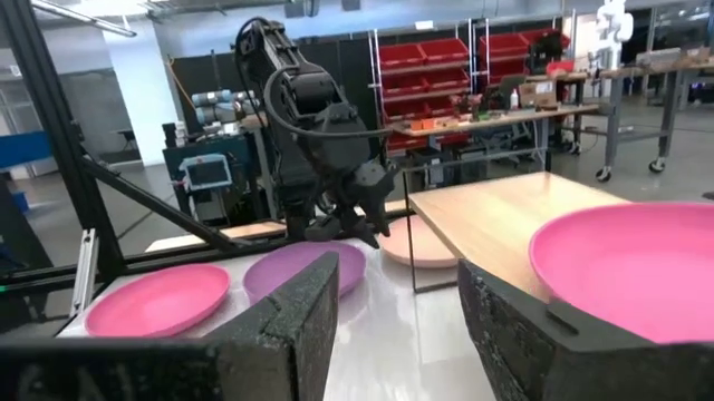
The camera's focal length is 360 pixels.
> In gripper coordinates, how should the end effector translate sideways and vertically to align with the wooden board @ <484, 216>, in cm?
11.7 cm right / 8.7 cm down
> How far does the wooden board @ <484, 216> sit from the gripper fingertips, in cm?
28.4 cm
